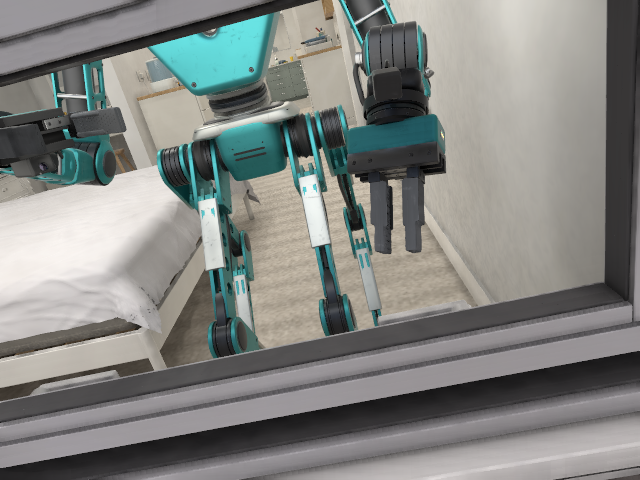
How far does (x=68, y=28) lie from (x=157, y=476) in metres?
0.379

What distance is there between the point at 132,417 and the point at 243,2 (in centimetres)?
35.8

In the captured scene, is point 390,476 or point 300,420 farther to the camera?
point 300,420

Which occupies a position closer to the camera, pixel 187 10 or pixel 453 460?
pixel 187 10

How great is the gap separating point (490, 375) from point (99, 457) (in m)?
0.390

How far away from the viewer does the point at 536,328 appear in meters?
0.364

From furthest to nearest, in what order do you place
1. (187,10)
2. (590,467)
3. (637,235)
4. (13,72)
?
(590,467), (637,235), (13,72), (187,10)

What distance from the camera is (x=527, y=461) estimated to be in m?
0.363

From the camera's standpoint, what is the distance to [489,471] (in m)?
0.366

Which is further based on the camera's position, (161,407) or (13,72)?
(161,407)

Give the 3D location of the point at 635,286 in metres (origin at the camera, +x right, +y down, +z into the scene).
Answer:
(0.250, 0.037, 0.350)

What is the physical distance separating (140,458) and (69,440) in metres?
0.067

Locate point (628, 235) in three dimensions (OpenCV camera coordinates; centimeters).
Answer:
(23.6, -0.3, 33.8)

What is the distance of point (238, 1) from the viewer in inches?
10.75

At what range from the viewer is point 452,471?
0.370 metres

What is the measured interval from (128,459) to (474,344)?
35.0 centimetres

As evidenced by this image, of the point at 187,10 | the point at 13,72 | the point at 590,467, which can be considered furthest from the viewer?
the point at 590,467

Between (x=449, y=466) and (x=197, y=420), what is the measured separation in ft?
0.733

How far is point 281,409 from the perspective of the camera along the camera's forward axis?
0.392 metres

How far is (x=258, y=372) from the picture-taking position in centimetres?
39.0

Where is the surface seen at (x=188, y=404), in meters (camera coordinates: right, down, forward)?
(-0.118, 0.148, 0.397)

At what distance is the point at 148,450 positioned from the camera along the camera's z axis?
0.440 m

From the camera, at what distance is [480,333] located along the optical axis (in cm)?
36.8
